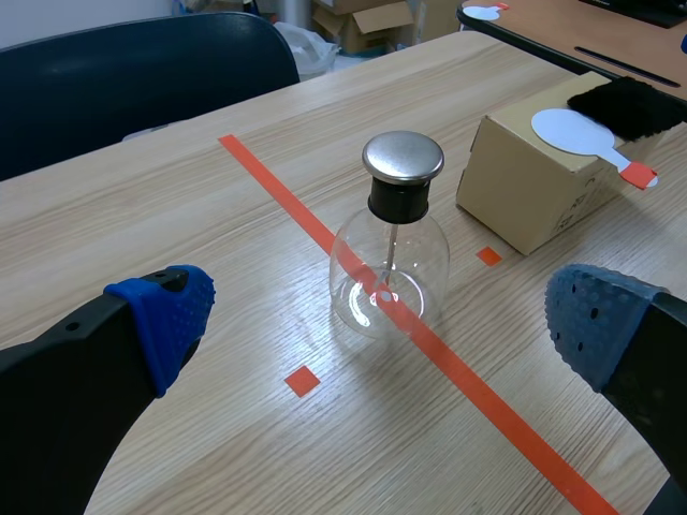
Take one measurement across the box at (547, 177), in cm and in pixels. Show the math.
Actual size ~ 13.3 cm
Edges: (515, 103), (569, 227)
Apparent size = sqrt((569 - 515)**2 + (227 - 103)**2) = 135 px
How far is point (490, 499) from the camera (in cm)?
27.2
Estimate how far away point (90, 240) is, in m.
0.401
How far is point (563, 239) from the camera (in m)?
0.425
